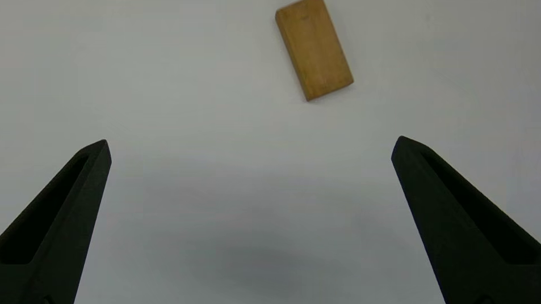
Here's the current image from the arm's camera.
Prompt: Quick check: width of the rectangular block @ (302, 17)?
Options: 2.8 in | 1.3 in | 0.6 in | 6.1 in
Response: 1.3 in

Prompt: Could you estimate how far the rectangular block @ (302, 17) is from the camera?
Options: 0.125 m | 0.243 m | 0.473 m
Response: 0.243 m

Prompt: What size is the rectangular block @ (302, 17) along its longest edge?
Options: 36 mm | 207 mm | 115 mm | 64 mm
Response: 64 mm

